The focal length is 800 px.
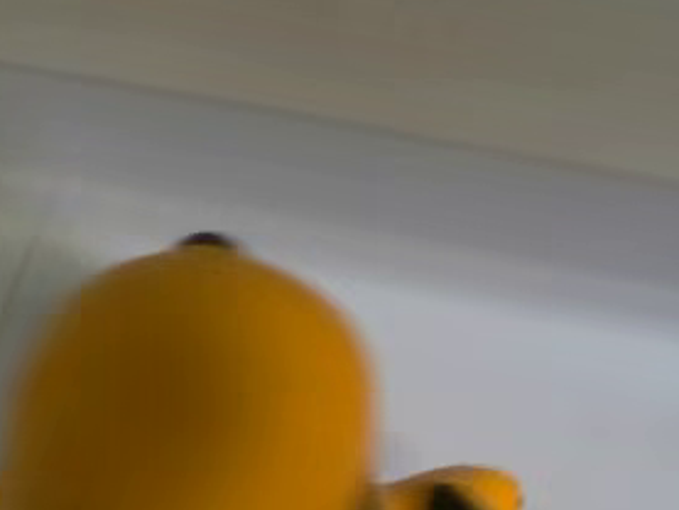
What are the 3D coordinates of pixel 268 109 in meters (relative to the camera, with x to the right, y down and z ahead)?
(-0.025, -0.049, 0.271)

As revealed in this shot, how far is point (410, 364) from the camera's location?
8.84 inches

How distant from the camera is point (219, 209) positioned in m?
0.245

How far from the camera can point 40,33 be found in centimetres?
25.2

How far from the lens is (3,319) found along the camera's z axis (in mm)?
211

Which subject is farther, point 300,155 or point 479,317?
point 300,155

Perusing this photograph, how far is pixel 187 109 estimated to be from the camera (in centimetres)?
26.6

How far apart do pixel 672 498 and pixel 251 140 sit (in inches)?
6.26

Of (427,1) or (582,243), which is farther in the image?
(582,243)

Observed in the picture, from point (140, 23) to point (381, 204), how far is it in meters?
0.095

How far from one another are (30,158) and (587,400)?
181 millimetres

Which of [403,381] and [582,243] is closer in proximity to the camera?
[403,381]

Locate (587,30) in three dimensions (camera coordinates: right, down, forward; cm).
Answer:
(6.8, -6.2, 23.6)

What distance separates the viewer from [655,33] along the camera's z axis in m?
0.236

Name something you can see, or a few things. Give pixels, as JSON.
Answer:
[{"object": "orange plush toy", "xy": [187, 484]}]

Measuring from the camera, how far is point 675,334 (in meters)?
0.245

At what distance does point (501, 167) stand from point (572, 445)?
96 mm

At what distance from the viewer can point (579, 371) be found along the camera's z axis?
232mm
